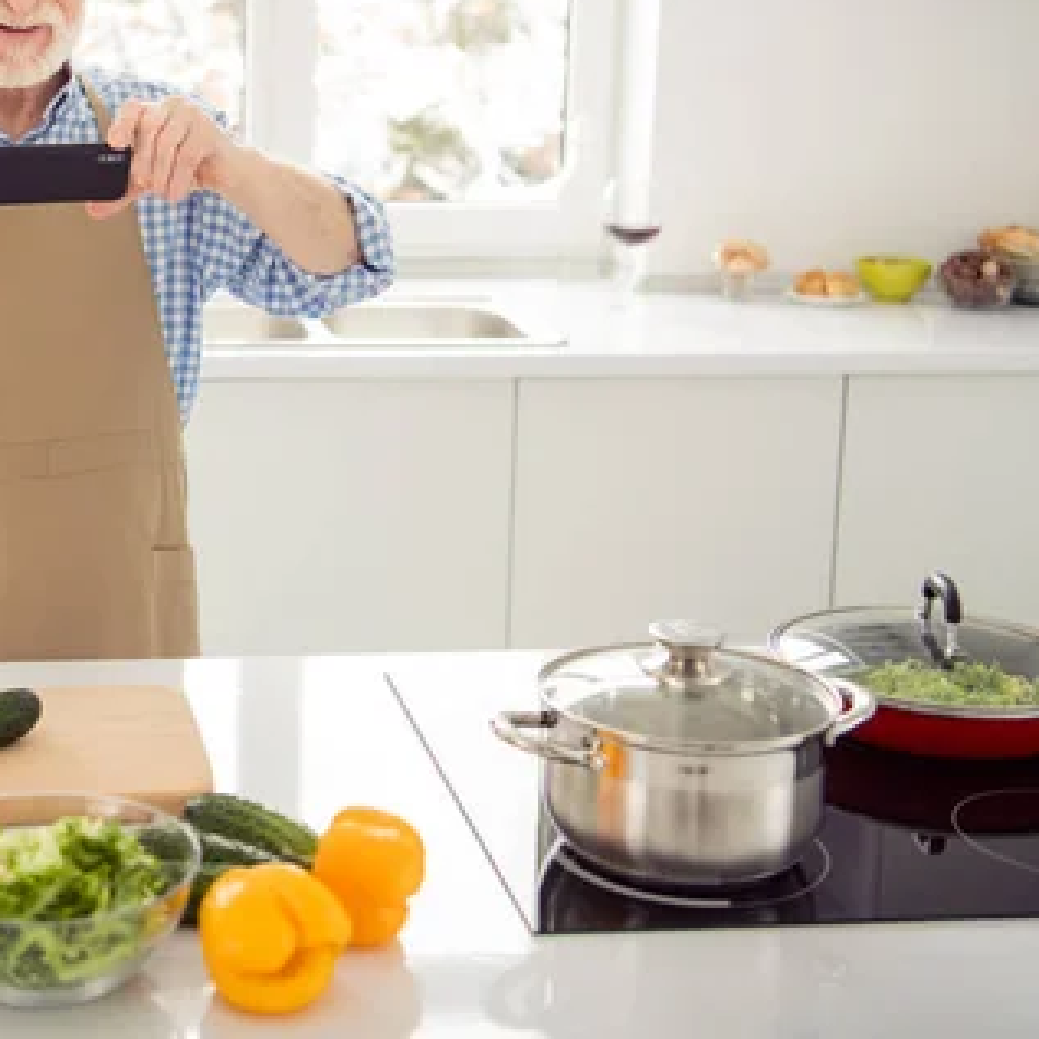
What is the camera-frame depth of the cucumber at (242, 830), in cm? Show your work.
Edge pixels: (185, 804), (316, 847)
Physical span parallel to the image plane ≈ 9.7 cm
Apparent span = sqrt((316 - 185)^2 + (847 - 804)^2) = 138 px
Focal length ≈ 2060 px
Depth = focal length * physical span / apparent span = 2060 * 9.7 / 138 = 144.8 cm
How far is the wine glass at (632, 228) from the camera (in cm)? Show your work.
Edge pixels: (635, 177), (629, 294)
Physical span parallel to the image plane ≈ 21.7 cm
Apparent span = sqrt((635 - 629)^2 + (294 - 177)^2) = 117 px
Depth = focal length * physical span / apparent span = 2060 * 21.7 / 117 = 382.1 cm
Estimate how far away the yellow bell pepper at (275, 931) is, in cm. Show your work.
Edge pixels: (273, 862), (273, 1017)
Physical span parallel to the image plane ≈ 9.7 cm
Apparent span = 1017 - 862 = 155 px
Depth = focal length * physical span / apparent span = 2060 * 9.7 / 155 = 128.9 cm
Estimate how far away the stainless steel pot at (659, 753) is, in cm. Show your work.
Edge pixels: (493, 715), (873, 715)
Physical span parallel to the image plane ≈ 26.7 cm
Apparent span = 873 - 493 = 380 px
Depth = focal length * physical span / apparent span = 2060 * 26.7 / 380 = 144.7 cm
